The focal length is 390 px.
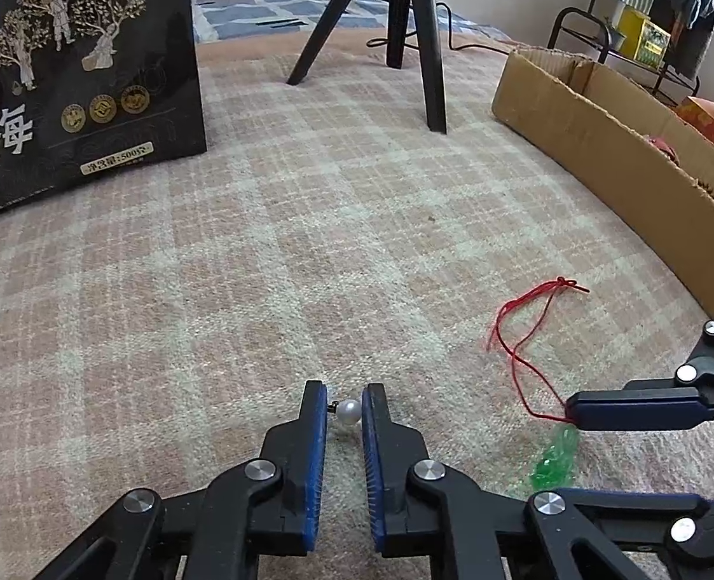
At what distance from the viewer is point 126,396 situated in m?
0.122

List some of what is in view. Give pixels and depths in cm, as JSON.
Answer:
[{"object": "small white pearl bead", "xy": [348, 413], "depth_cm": 12.7}, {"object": "black printed snack bag", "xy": [41, 110], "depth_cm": 14.9}]

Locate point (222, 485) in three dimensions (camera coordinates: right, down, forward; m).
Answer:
(-0.028, 0.041, 0.071)

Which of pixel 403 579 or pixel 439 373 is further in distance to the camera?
pixel 439 373

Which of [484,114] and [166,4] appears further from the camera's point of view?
[484,114]

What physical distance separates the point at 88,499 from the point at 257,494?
3.17 inches

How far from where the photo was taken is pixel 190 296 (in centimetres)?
15.2

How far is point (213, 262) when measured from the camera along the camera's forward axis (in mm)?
165

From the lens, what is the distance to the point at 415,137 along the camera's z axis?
9.91 inches

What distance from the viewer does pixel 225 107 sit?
0.255m

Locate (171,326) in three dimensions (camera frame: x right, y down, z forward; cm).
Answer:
(-7.3, 1.4, 14.3)

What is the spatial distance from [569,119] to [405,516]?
26.8 cm

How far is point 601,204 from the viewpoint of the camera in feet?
0.777

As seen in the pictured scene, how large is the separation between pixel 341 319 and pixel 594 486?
12.5 centimetres

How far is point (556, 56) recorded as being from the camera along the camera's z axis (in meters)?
0.288

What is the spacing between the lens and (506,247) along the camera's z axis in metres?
0.193

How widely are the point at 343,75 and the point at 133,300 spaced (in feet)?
0.882

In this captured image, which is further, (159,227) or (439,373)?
(159,227)
